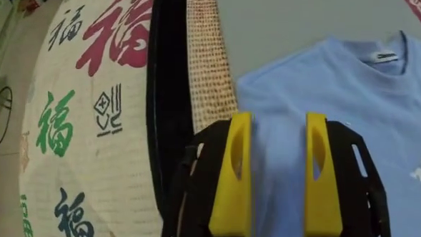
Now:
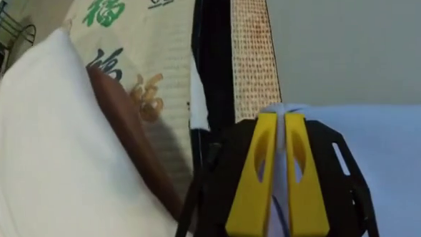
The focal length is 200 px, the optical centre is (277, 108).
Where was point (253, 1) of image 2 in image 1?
[222, 118]
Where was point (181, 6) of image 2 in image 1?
[131, 139]
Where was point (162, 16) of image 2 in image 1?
[114, 151]
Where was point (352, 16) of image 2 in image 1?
[354, 109]
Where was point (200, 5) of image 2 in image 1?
[154, 141]
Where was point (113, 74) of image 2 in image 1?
[83, 227]
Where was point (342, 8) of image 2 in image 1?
[340, 101]
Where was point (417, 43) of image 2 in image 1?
out of view
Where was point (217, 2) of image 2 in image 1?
[176, 131]
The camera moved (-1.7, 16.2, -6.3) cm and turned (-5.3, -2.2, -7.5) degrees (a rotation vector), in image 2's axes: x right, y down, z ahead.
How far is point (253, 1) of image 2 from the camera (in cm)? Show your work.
Same point in image 1: (222, 118)
Lens distortion: too large to triangulate
Estimated depth: about 30.9 cm
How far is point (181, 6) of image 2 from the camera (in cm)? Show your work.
Same point in image 1: (131, 139)
Lens distortion: too large to triangulate
Estimated depth: about 28.0 cm
